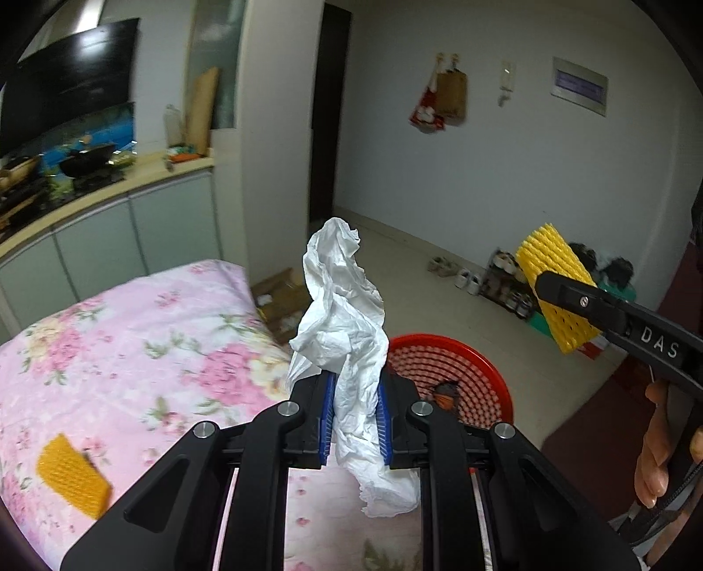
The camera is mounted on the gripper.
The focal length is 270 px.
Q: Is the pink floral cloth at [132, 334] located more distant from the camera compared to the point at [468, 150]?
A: No
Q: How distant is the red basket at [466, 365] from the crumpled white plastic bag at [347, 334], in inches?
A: 12.5 in
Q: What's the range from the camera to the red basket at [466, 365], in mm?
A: 357 mm
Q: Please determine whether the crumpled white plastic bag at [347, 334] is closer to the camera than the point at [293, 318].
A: Yes
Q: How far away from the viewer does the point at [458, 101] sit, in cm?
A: 128.2 cm
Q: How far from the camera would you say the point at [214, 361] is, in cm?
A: 27.1 cm
